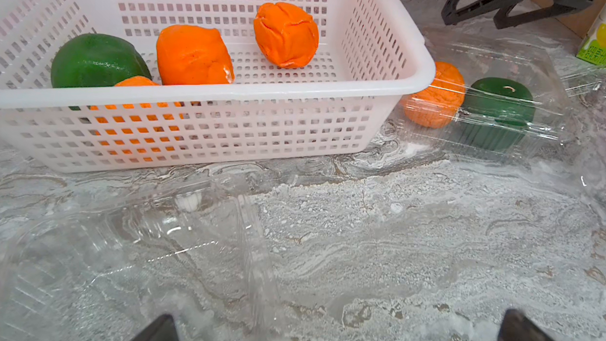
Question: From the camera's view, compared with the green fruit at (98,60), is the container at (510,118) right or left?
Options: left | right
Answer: right

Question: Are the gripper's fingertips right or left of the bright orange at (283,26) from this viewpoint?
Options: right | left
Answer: right

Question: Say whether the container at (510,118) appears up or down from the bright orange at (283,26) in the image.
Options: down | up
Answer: down

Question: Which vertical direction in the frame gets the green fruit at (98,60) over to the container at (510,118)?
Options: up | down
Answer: down

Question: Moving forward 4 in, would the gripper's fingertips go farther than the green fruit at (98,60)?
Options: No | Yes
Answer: No

